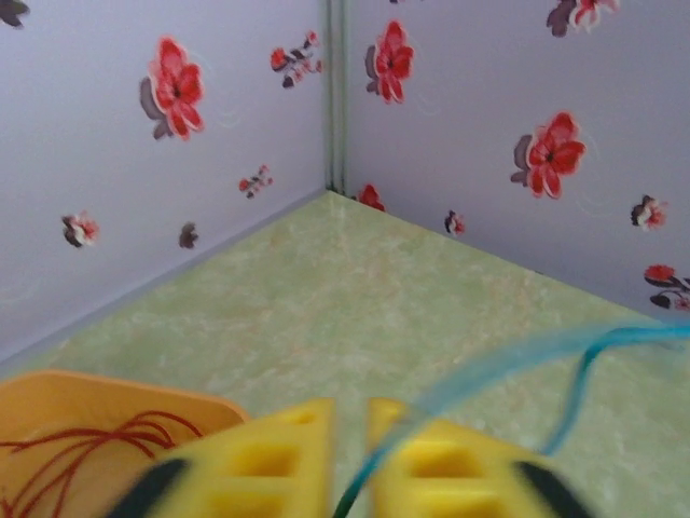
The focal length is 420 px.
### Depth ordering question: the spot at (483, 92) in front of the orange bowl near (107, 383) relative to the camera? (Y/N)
N

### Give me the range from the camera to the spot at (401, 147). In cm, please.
71.1 centimeters

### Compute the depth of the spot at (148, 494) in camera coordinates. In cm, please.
5.7 centimeters

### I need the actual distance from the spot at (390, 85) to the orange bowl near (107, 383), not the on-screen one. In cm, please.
56.4 centimeters

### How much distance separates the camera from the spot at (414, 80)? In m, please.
0.641 meters

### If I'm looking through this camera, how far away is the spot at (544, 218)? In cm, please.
61.1 centimeters

